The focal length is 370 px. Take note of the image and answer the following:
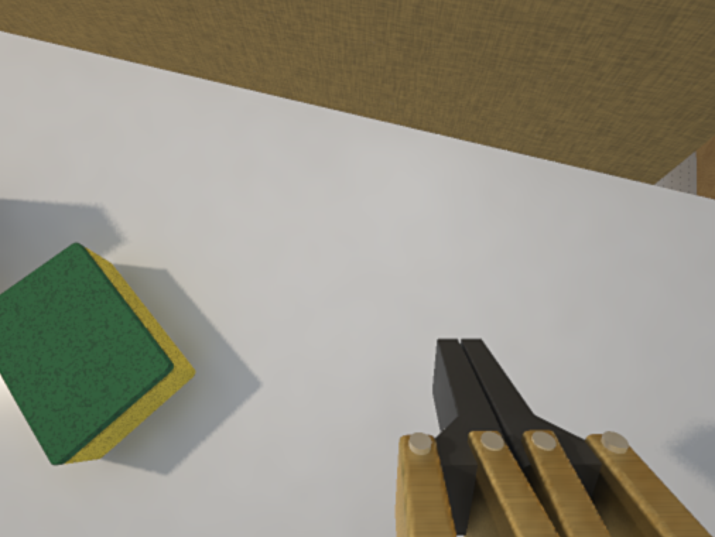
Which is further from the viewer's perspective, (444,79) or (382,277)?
(444,79)

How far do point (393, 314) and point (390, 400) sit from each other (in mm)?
54

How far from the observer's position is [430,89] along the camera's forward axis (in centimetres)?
62.6

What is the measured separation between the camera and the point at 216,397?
9.02 inches

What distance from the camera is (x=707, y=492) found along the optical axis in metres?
0.203

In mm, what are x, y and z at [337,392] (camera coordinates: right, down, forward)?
(-13, 77, 229)

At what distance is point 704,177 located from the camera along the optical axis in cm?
101.8

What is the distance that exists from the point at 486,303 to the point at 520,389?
0.187ft

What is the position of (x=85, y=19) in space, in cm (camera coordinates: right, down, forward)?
(-54.3, -49.8, 73.6)

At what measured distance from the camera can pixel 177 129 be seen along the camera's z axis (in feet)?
1.026

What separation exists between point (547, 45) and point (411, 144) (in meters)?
0.359

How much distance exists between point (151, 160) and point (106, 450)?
21.3cm

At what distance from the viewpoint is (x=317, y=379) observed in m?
0.232

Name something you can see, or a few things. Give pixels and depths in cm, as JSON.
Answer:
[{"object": "sponge", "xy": [84, 355], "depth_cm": 20.6}]

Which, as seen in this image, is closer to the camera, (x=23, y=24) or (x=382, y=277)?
(x=382, y=277)

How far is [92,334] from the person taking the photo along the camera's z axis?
0.211 meters

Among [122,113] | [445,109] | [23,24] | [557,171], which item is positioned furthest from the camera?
[23,24]

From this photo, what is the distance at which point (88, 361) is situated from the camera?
0.205m
